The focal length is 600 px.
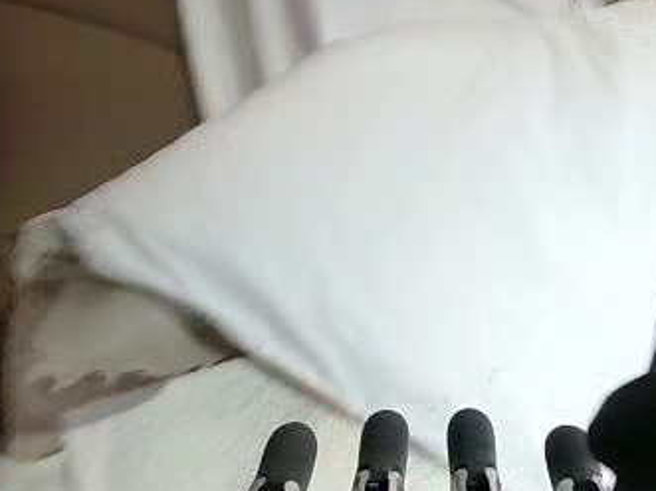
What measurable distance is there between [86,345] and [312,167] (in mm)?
189

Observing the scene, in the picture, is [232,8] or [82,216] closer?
[82,216]

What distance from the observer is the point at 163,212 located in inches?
15.89

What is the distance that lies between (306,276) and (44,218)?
0.17 meters

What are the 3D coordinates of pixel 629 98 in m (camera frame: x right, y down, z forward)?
(0.294, -0.145, 0.574)

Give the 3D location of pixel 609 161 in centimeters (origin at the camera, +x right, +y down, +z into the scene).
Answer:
(25.5, -7.7, 53.0)

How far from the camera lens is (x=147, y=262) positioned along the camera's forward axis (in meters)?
0.40

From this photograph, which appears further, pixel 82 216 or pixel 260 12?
pixel 260 12

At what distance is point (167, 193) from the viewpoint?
408mm

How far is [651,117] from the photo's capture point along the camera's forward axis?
58.4cm

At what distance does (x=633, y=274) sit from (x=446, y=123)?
21.6 centimetres

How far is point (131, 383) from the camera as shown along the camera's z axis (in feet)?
1.38

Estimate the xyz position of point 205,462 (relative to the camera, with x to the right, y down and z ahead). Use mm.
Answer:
(-78, 141, 402)

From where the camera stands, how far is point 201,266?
39.7 cm

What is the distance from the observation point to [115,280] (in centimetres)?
40.9

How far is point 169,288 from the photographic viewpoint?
15.68 inches

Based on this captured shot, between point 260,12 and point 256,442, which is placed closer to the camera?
point 256,442

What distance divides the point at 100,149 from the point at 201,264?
19.1 centimetres

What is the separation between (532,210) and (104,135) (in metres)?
0.35

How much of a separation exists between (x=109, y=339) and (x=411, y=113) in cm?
26.1

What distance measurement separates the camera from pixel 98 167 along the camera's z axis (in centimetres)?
52.3
